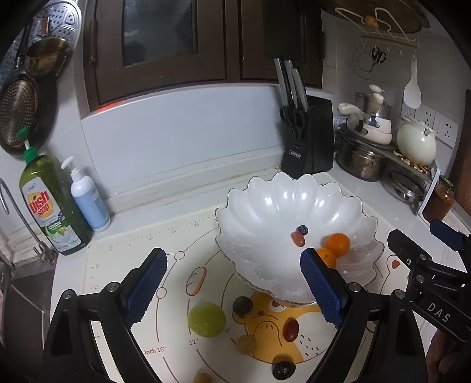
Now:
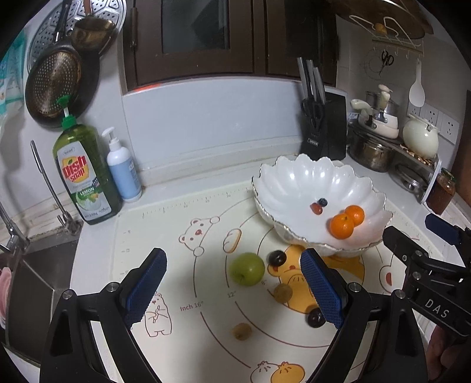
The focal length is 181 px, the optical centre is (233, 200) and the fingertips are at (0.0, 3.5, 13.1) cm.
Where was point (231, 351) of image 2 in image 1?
out of view
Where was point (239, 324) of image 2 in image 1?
[200, 374]
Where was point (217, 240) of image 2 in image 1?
[181, 280]
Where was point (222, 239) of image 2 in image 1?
[186, 279]
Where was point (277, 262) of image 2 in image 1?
[242, 310]
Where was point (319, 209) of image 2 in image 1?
[300, 240]
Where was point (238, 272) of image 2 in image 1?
[194, 324]
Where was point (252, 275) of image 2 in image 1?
[210, 329]
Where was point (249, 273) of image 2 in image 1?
[206, 327]
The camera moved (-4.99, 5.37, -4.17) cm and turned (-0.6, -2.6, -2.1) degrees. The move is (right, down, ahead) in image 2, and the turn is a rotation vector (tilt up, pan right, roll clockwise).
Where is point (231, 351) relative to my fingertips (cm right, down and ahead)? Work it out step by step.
In image 1: out of view, so can't triangulate
Depth by eye ~ 16.5 cm
Right of the camera ~ -0.2 cm
Down from the camera ~ 18.6 cm
Offset = (right, down, depth) - fingertips = (-0.2, 18.6, 16.5) - (0.0, 3.5, 13.1) = (-0.2, 15.1, 3.4) cm
Would the fingertips close on that exact spot? no
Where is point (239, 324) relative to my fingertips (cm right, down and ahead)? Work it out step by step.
In image 1: (200, 374)
Lens distortion: too large to triangulate
Depth by eye ~ 18.3 cm
Right of the camera ~ 0.8 cm
Down from the camera ~ 15.1 cm
Offset = (right, down, depth) - fingertips = (0.8, 15.1, 18.3) - (0.0, 3.5, 13.1) = (0.8, 11.6, 5.2) cm
Would the fingertips close on that exact spot? no
